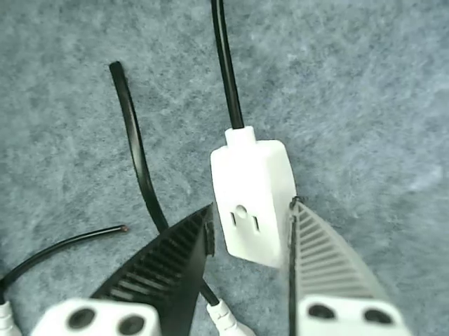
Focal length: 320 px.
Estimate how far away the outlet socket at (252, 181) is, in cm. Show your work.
Real size ≈ 5.3 cm
Opposite edges: (243, 128), (268, 266)
Size in pixels = √((268 − 243)² + (266 − 128)²) = 140 px
Depth = focal length × real size ÷ size in pixels = 320 × 5.3 ÷ 140 = 12.1 cm
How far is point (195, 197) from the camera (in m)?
0.15
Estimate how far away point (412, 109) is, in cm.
13.0
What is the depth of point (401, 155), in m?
0.14
